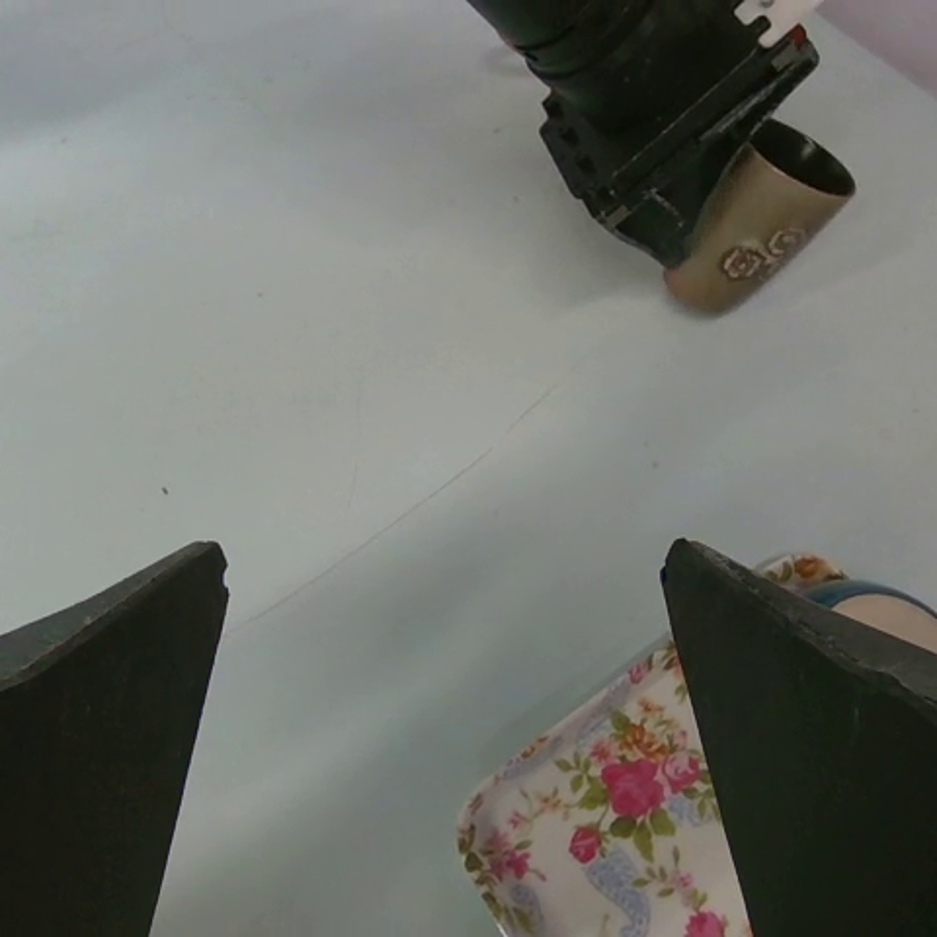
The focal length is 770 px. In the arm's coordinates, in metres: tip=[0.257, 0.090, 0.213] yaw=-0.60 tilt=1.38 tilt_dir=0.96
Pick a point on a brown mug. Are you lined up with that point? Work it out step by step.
Brown mug: pixel (785, 186)
Going straight down, the gripper lands at: (421, 733)
Offset right in the picture ≈ 0.158 m
Offset up in the picture ≈ 0.217 m
Picture right, in the arm's axes = (cos(yaw), sin(yaw)) = (cos(-0.60), sin(-0.60)) = (0.825, -0.565)
Picture up, in the arm's axes = (-sin(yaw), cos(yaw)) = (0.565, 0.825)
Move = offset right × picture right + offset up × picture up = 0.158 × (0.825, -0.565) + 0.217 × (0.565, 0.825) = (0.253, 0.090) m
Goal = tip + move = (0.257, 0.090) + (0.253, 0.090) = (0.510, 0.180) m
Distance to move = √(0.253² + 0.090²) = 0.269 m
Lined up (within 0.02 m)? 0.269 ≥ 0.02, so no
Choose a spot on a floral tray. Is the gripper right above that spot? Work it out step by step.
Floral tray: pixel (590, 838)
Going straight down, the gripper lands at: (421, 733)
Offset right in the picture ≈ 0.068 m
Offset up in the picture ≈ -0.042 m
Picture right, in the arm's axes = (cos(yaw), sin(yaw)) = (cos(-0.60), sin(-0.60)) = (0.825, -0.565)
Picture up, in the arm's axes = (-sin(yaw), cos(yaw)) = (0.565, 0.825)
Move = offset right × picture right + offset up × picture up = 0.068 × (0.825, -0.565) + (-0.042) × (0.565, 0.825) = (0.032, -0.073) m
Goal = tip + move = (0.257, 0.090) + (0.032, -0.073) = (0.289, 0.017) m
Distance to move = √(0.032² + (-0.073)²) = 0.080 m
Lined up (within 0.02 m)? 0.080 ≥ 0.02, so no
